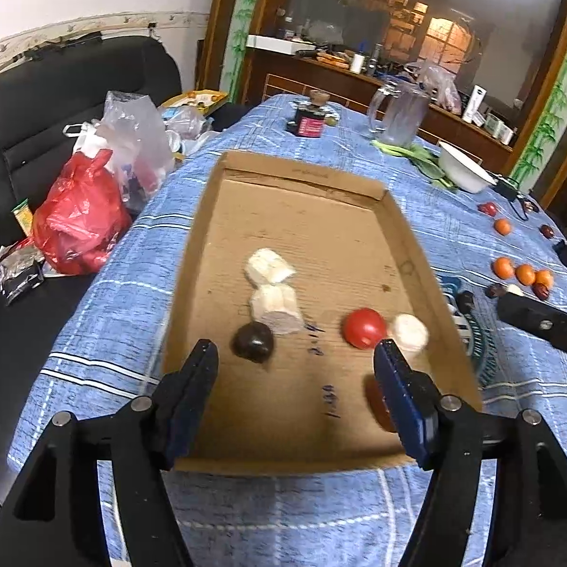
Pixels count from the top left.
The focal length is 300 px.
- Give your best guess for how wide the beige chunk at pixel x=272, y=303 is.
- About 30 mm.
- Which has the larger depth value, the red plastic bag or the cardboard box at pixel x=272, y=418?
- The red plastic bag.
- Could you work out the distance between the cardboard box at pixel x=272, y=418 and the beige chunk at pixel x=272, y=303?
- About 72 mm.
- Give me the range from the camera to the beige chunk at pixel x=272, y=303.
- About 186 mm.
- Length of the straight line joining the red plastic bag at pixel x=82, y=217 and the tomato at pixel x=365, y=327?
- About 574 mm.
